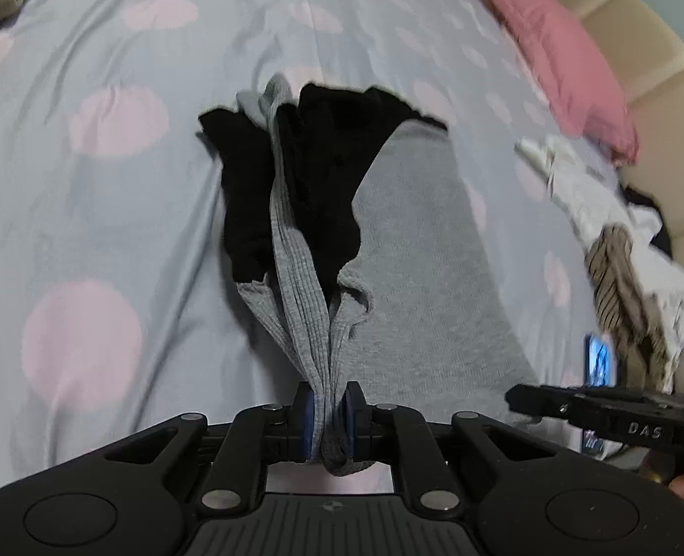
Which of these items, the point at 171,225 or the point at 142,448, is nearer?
the point at 142,448

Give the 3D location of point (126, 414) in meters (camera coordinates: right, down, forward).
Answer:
(-0.109, 0.067, 0.155)

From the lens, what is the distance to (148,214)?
0.641 feet

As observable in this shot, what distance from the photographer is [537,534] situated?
0.142 ft

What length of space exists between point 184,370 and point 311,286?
0.08 m

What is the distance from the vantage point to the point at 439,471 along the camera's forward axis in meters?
0.07

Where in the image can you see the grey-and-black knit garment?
(409, 249)

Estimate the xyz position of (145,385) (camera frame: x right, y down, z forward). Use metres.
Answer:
(-0.101, 0.054, 0.165)

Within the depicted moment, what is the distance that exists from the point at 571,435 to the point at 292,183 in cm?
39.8

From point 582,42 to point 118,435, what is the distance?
131.7 cm

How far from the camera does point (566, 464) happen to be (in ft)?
0.20

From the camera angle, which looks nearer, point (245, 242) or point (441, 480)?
point (441, 480)

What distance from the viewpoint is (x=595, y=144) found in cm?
84.4

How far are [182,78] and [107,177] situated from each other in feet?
0.35

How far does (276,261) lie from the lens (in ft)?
0.57

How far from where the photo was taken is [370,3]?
462 mm

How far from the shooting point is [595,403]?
0.574 ft

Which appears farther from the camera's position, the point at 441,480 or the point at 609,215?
the point at 609,215
